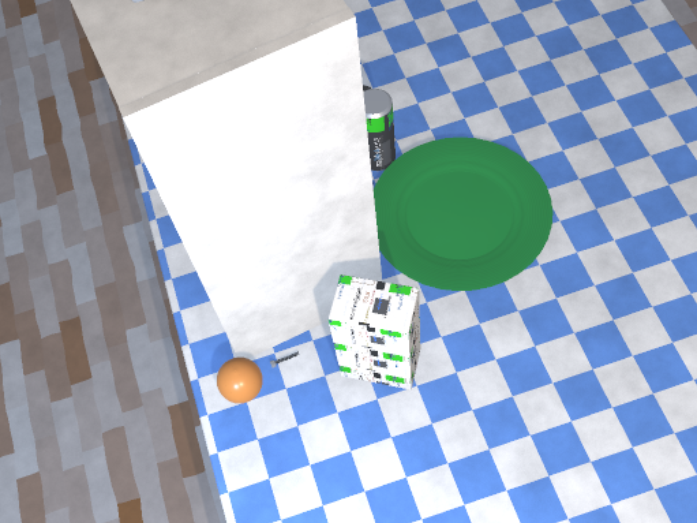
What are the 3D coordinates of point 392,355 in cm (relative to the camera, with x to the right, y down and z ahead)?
(5.4, 11.6, 109.8)

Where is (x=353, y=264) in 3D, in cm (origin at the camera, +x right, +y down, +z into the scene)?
(0.7, 0.4, 114.8)

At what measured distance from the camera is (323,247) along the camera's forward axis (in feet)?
3.549

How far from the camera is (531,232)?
4.177 feet

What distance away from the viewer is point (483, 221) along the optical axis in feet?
4.256

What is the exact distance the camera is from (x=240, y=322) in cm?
113.6

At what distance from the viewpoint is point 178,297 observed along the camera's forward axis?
50.47 inches

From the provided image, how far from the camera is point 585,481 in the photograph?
1108 millimetres

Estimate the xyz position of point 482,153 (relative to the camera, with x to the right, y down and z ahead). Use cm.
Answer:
(19.9, -16.1, 134.6)

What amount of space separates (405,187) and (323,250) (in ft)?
0.942

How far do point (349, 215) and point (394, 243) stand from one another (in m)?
0.244

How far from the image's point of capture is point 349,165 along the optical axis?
3.182ft

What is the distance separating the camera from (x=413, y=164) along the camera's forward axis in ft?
4.420

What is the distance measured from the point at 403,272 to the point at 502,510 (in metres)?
0.348

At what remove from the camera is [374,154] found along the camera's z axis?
4.334 ft

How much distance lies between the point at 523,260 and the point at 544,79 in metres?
0.334
